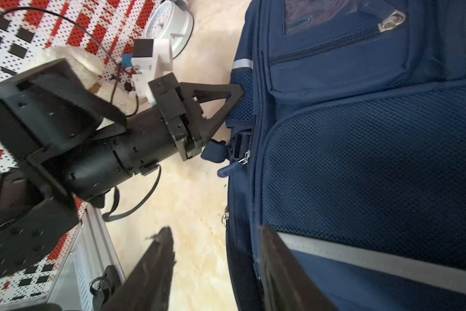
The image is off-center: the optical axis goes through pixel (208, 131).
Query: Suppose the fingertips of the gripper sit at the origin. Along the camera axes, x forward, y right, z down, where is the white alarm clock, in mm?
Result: (329, -86, -264)
